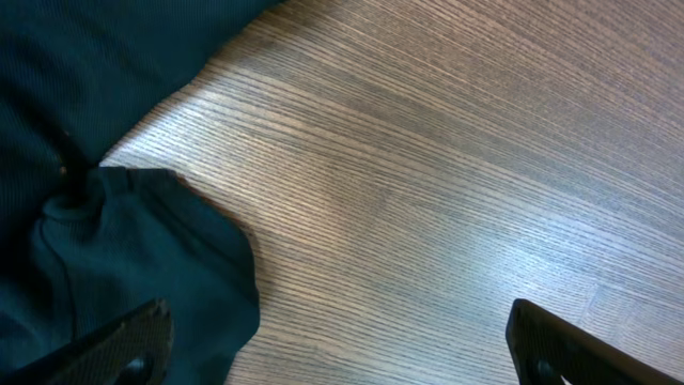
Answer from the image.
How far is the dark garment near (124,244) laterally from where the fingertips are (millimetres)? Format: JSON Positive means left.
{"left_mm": 87}
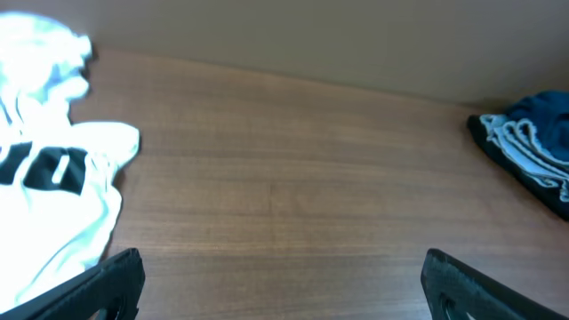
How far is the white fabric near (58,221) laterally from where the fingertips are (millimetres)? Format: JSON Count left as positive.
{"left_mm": 213}
